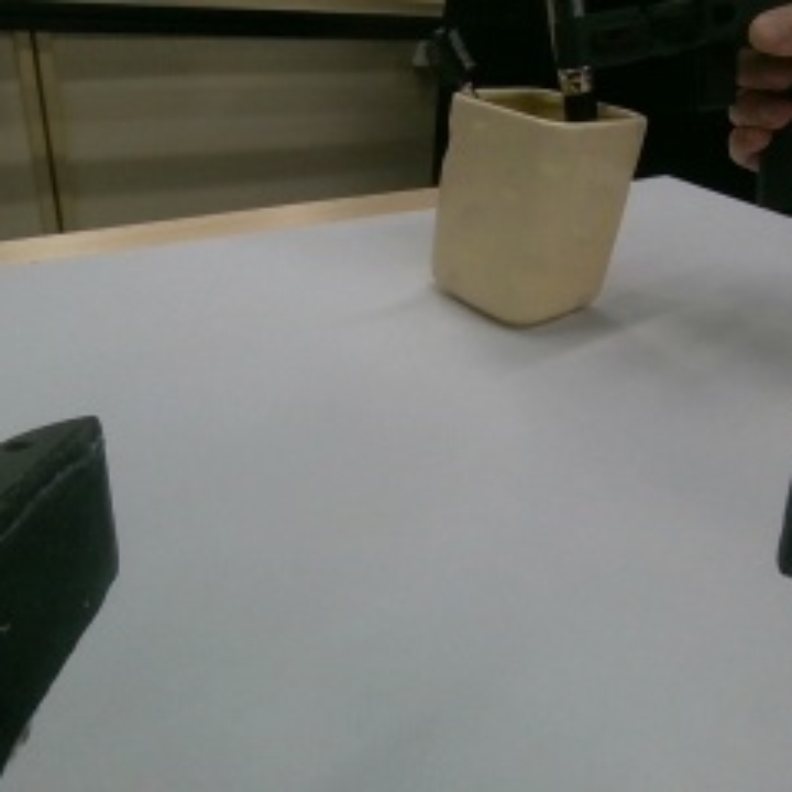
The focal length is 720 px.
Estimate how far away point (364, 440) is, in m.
0.291
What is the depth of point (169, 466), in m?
0.266
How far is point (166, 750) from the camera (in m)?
0.175
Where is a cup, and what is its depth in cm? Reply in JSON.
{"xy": [539, 173], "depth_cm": 34.2}
